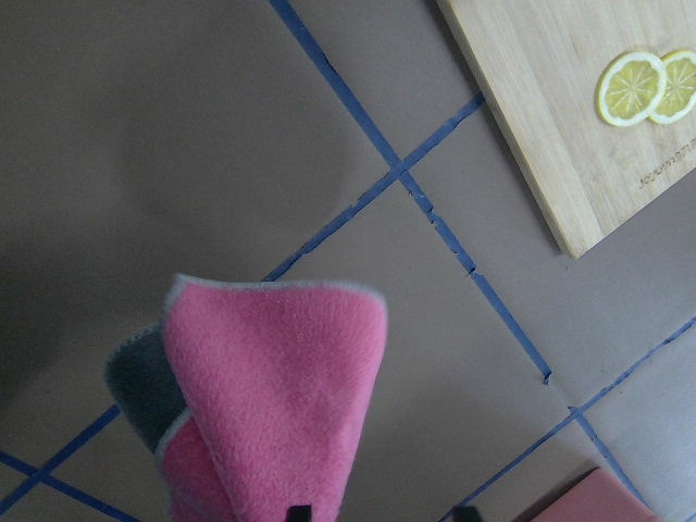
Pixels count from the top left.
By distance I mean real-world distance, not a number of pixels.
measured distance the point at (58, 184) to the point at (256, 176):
13.2 cm
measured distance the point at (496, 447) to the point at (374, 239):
31.9 cm
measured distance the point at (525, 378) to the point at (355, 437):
39.7 cm
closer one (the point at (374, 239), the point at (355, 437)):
the point at (355, 437)
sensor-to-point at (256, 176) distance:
37.5 cm
